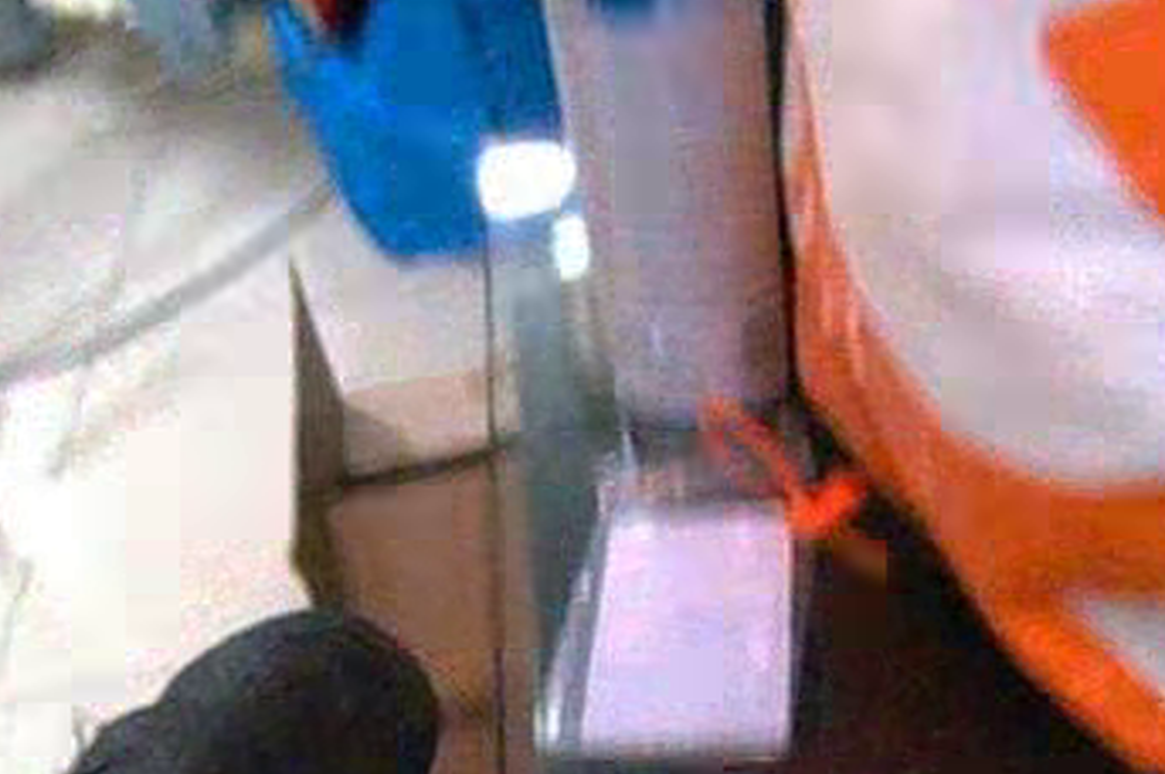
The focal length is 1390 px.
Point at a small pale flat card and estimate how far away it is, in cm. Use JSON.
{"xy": [687, 629], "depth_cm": 37.9}
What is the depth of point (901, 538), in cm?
39.4
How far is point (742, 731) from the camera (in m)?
0.354
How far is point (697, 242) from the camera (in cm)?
37.2
